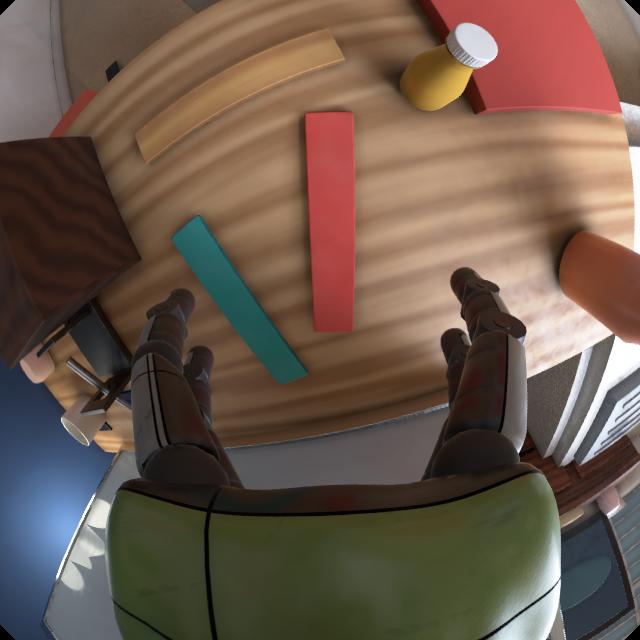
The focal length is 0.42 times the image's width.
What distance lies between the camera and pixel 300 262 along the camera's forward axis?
30.6cm

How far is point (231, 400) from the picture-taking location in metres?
0.430

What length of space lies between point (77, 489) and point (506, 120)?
4.340ft

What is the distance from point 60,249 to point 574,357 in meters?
1.264

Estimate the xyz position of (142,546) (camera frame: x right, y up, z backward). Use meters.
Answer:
(-0.024, -0.031, -0.021)

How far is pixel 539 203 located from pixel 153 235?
20.08 inches

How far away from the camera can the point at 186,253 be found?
0.968ft

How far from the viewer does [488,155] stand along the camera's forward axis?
223 millimetres

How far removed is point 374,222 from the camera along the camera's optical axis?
0.277 meters

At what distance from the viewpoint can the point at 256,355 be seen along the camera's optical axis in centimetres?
36.4

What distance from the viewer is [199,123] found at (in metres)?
0.218

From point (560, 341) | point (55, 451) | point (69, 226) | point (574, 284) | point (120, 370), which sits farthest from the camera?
point (55, 451)

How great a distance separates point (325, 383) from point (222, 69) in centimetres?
44.6

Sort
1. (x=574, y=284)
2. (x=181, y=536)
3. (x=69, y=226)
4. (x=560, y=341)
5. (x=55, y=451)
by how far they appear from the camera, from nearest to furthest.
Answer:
(x=181, y=536) < (x=69, y=226) < (x=574, y=284) < (x=560, y=341) < (x=55, y=451)

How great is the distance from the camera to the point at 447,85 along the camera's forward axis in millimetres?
142

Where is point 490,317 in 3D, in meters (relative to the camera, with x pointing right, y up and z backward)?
(0.056, 0.001, -0.075)

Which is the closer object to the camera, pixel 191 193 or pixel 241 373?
pixel 191 193

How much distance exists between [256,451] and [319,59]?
1.907 feet

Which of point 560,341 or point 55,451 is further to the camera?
point 55,451

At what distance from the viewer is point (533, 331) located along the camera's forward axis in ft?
1.079

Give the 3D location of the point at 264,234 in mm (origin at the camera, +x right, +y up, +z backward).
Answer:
(-64, 98, -291)

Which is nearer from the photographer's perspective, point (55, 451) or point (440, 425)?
point (440, 425)

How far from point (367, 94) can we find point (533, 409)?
4.831ft
